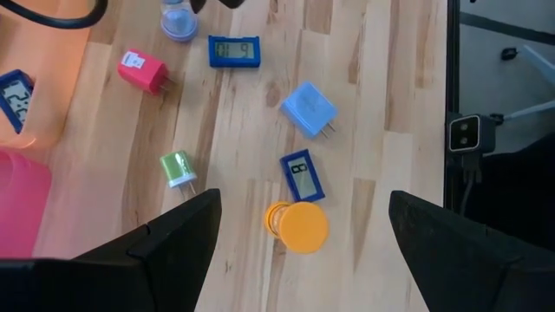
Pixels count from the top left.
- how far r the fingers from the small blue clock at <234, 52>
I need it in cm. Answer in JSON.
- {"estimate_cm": 28.5}
